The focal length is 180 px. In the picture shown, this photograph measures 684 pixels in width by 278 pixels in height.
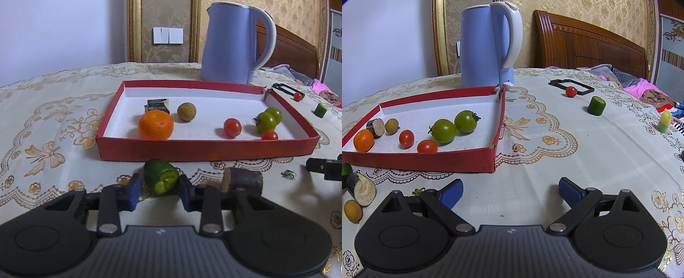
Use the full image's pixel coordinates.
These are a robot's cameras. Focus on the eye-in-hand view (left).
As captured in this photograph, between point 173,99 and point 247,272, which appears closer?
point 247,272

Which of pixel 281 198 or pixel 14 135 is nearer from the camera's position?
pixel 281 198

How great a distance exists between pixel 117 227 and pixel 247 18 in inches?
18.82

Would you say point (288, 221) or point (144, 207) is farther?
point (144, 207)

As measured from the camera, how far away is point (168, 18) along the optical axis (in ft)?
2.493

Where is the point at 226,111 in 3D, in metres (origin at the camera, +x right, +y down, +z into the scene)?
(0.101, -0.048, 0.305)

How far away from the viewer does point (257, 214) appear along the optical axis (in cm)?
6.6

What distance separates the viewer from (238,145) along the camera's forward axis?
0.605ft

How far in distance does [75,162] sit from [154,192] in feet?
0.346

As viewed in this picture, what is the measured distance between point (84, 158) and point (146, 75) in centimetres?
33.5

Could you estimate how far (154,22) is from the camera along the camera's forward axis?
0.746 m

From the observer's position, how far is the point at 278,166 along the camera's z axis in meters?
0.197

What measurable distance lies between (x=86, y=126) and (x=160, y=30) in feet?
2.483

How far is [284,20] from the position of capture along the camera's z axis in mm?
1124

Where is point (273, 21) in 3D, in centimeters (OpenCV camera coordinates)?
(25.6, -28.2, 30.5)

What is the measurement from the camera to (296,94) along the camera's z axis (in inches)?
16.29

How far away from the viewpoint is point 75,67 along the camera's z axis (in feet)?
2.529
